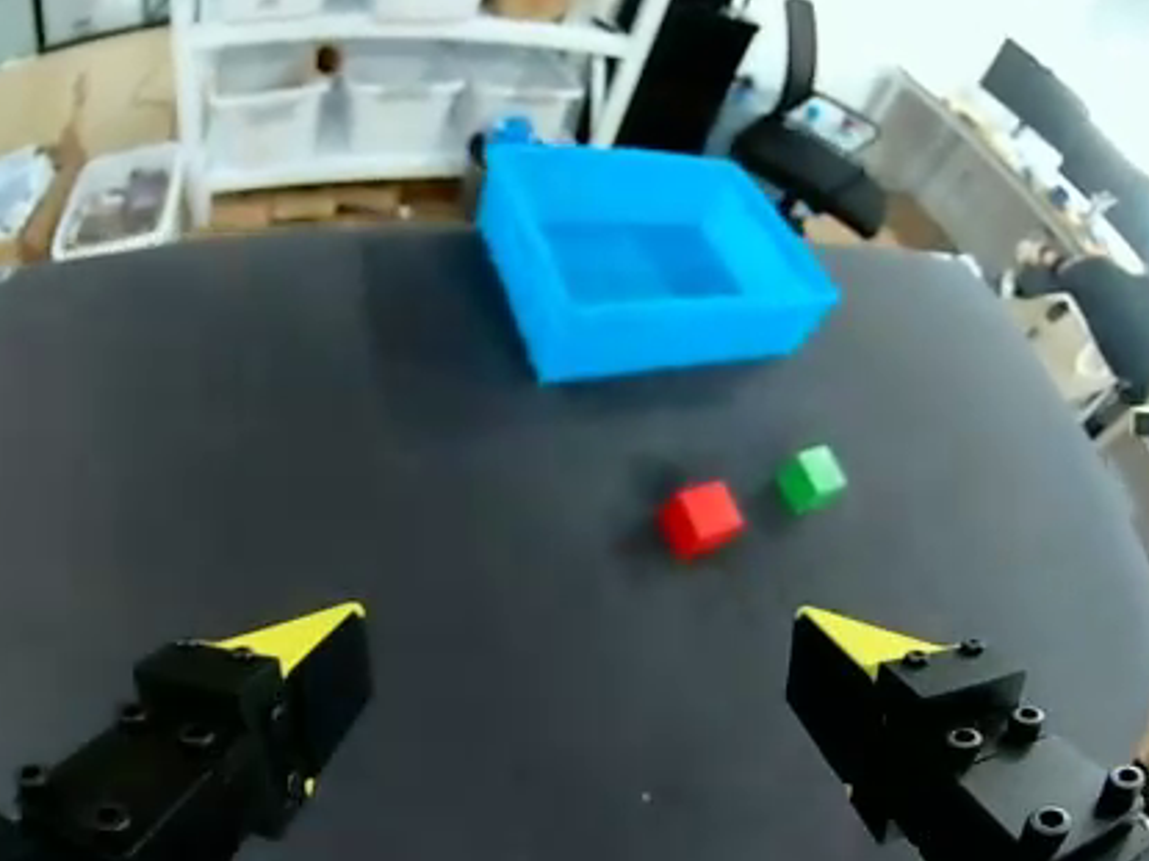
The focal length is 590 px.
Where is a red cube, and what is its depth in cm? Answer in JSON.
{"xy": [699, 519], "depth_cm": 30.4}
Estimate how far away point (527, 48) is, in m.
1.486
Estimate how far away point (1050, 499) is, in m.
0.473
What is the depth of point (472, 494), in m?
0.304
